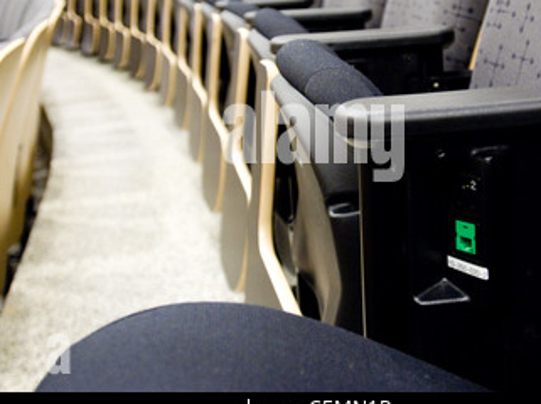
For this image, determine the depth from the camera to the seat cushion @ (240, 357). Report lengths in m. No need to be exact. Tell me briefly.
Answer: Approximately 1.1 m.
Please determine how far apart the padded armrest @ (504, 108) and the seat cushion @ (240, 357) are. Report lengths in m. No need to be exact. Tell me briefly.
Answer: Just about 0.4 m.
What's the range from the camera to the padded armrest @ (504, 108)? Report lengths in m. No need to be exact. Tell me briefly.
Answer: 1.2 m, roughly.
